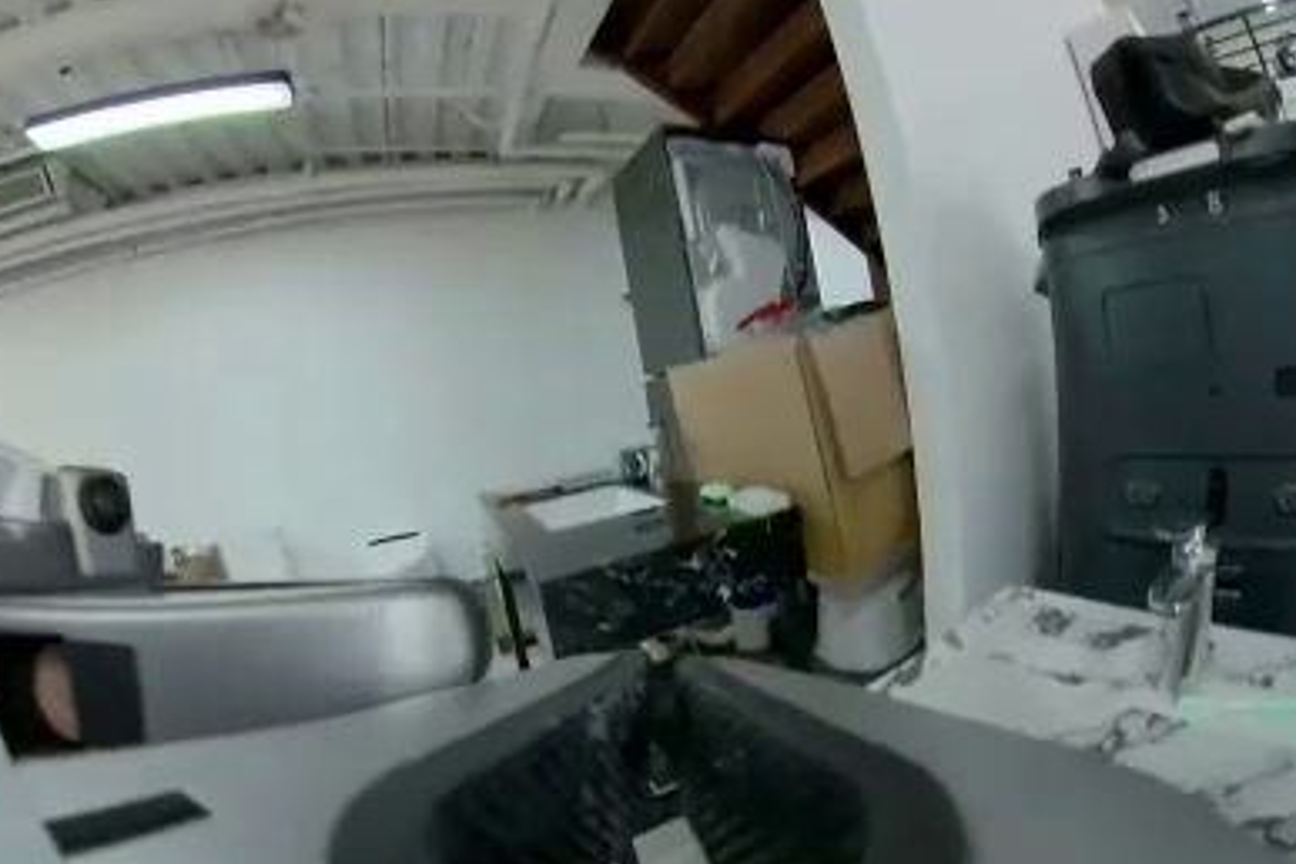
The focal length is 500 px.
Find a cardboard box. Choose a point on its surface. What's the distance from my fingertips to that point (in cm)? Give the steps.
Where the fingertips would meet: at (642, 651), depth ≈ 10.7 cm
Cardboard box: at (808, 416), depth ≈ 86.1 cm
Ahead = object depth - fingertip depth = 86.1 - 10.7 = 75.4 cm
Right of the fingertips ≈ 24.3 cm
Down from the fingertips ≈ -4.7 cm
Distance = √(ahead² + right² + down²) = √(75.4² + 24.3² + (-4.7)²) = 79.4 cm
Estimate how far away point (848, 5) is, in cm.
79.2
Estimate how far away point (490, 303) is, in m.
3.054
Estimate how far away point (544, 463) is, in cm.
314.6
